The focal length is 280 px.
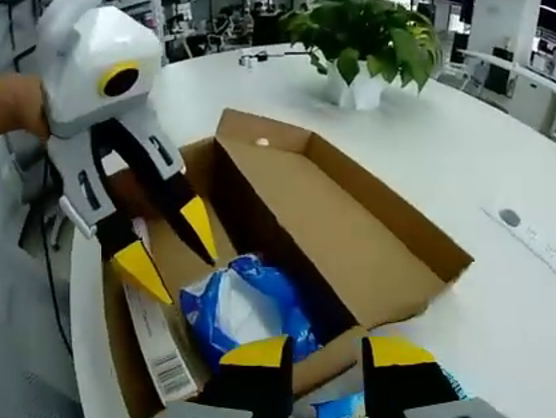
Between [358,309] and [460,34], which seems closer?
[358,309]

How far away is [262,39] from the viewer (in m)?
3.164

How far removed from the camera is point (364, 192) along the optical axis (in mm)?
332

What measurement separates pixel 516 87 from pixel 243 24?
4855 millimetres

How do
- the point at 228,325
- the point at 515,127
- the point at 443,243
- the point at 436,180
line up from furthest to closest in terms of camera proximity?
the point at 515,127 > the point at 436,180 > the point at 443,243 > the point at 228,325

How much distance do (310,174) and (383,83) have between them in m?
0.421

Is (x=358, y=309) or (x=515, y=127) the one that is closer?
(x=358, y=309)

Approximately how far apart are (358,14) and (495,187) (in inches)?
16.51

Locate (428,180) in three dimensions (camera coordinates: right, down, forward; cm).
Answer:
(23.7, -4.6, 39.9)

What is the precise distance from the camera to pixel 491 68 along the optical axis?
3115 mm

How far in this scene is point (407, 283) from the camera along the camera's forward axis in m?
0.211

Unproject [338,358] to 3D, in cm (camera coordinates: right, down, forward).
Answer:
(3.5, 9.4, 15.6)

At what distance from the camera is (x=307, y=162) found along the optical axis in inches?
15.75

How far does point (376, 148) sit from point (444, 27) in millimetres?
6114

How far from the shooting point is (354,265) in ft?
0.678

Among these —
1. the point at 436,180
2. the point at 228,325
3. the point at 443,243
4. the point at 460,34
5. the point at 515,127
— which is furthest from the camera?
the point at 460,34

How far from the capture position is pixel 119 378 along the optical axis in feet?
0.430

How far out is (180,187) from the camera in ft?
0.624

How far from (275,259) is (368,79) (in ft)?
1.714

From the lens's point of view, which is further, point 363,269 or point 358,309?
point 363,269

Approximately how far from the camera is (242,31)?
4.721m

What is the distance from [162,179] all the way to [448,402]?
0.637 feet

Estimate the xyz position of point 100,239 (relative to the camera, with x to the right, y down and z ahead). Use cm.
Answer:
(-11.1, 1.8, 14.8)
